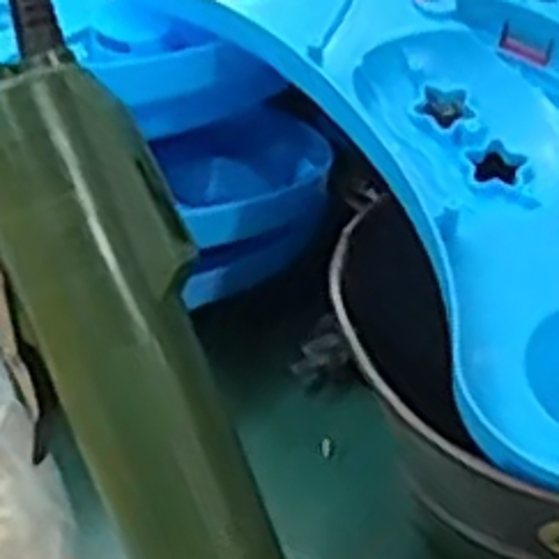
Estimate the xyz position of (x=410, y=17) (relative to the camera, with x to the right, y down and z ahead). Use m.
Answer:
(0.052, -0.103, 0.518)

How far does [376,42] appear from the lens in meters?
0.510

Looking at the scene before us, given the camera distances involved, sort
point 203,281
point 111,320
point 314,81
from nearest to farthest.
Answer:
1. point 111,320
2. point 314,81
3. point 203,281

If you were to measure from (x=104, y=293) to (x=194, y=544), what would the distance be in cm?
7.3

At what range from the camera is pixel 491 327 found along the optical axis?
1.391 ft

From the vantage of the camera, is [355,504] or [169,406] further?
[355,504]

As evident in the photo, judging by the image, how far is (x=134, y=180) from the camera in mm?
349

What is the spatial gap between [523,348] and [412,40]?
5.88 inches

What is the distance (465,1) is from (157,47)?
0.405 ft

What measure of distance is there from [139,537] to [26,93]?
0.395ft

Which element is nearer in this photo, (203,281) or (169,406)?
(169,406)

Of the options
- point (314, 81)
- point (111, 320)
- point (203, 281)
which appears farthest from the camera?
point (203, 281)

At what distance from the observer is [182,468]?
355 mm

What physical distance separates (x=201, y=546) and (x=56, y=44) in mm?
138

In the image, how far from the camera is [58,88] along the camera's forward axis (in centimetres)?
34.6

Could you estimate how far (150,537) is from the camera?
13.94 inches

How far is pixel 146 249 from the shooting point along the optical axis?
1.149 feet

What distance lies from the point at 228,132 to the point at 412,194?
183 mm

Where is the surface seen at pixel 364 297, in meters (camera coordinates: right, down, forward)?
(0.034, 0.007, 0.522)

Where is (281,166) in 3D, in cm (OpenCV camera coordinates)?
(0.2, -5.0, 59.5)

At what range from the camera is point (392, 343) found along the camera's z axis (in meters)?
0.517

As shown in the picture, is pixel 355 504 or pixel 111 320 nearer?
pixel 111 320

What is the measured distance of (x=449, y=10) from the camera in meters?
0.520
